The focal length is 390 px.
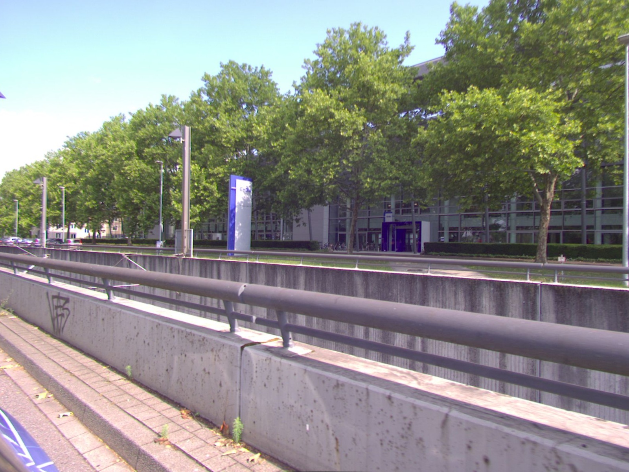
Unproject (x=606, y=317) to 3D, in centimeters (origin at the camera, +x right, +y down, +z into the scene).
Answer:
(569, 154, 752)

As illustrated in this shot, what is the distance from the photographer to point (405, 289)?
10.5 m

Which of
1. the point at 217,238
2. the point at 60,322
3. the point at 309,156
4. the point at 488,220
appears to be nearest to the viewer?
the point at 60,322

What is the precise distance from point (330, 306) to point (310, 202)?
17932 millimetres

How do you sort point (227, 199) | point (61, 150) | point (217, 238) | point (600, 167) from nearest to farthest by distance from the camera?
point (600, 167)
point (227, 199)
point (61, 150)
point (217, 238)

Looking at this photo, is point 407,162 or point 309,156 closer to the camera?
point 407,162

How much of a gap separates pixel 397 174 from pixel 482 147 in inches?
226

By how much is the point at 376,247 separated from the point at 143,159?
99.0 feet

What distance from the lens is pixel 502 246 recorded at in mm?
30061

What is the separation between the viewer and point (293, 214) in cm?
3126

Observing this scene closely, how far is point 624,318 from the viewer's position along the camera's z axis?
286 inches

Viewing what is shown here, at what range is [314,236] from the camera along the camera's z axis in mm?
58322

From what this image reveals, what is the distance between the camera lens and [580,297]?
7.78 metres

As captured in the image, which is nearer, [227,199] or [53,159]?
[227,199]

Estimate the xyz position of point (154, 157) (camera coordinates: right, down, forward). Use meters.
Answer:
(-16.96, -8.07, 41.99)

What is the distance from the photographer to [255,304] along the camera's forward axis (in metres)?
14.8

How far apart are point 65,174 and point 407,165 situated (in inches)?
2329

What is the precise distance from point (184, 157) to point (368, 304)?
30.4 m

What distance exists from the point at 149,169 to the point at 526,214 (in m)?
40.6

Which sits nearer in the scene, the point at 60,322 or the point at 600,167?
the point at 60,322

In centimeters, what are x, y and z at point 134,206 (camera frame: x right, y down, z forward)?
(-1981, -311, 4369)

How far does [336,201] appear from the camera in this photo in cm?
2810

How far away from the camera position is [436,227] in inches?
1813
